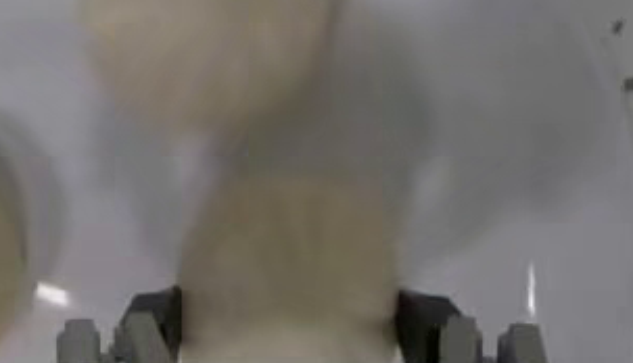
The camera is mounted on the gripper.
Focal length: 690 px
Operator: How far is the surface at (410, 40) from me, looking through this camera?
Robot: ~235 millimeters.
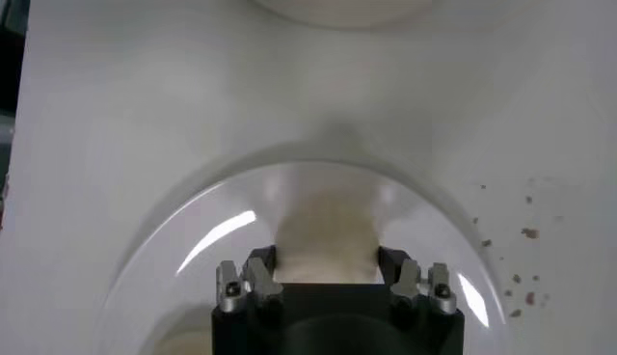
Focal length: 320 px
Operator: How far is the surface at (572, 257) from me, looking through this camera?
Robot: ~280 millimeters.
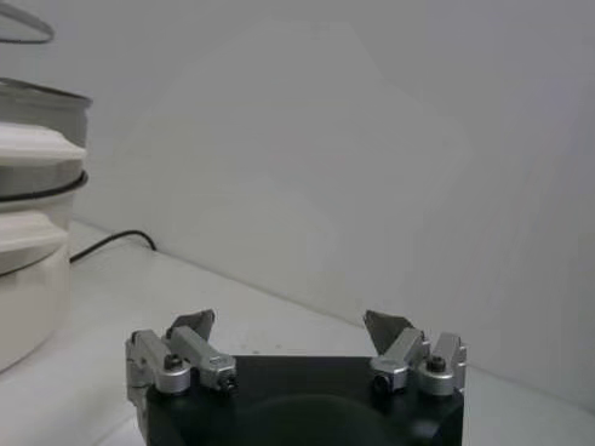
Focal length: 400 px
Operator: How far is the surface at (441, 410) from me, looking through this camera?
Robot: ~138 millimeters.
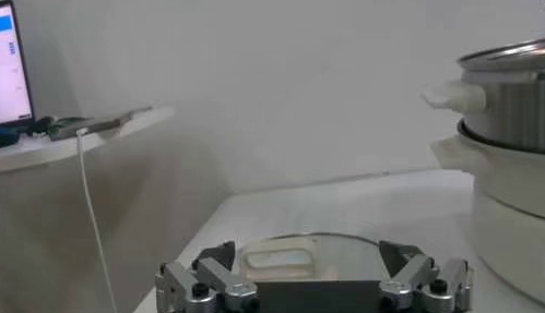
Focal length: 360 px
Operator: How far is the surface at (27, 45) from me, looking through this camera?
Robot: ~783 millimeters.
